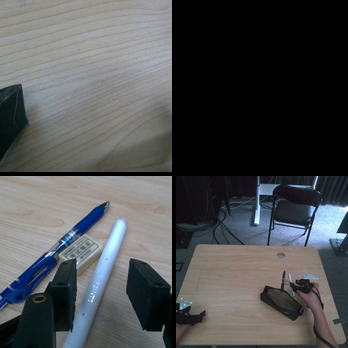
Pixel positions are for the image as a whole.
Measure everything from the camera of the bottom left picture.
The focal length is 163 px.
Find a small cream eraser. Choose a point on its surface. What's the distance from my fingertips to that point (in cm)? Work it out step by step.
Where the fingertips would meet: pixel (99, 274), depth ≈ 11.2 cm
Small cream eraser: pixel (80, 251), depth ≈ 13.5 cm
Ahead = object depth − fingertip depth = 13.5 − 11.2 = 2.3 cm
Right of the fingertips ≈ -1.4 cm
Down from the fingertips ≈ -1.8 cm
Straight-line distance = √(ahead² + right² + down²) = √(2.3² + (-1.4)² + (-1.8)²) = 3.2 cm
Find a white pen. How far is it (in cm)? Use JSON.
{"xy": [101, 276], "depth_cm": 12.6}
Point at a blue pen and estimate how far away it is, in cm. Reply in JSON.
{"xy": [51, 256], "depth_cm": 13.8}
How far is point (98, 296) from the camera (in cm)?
12.0
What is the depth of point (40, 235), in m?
0.164
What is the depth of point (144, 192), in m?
0.195
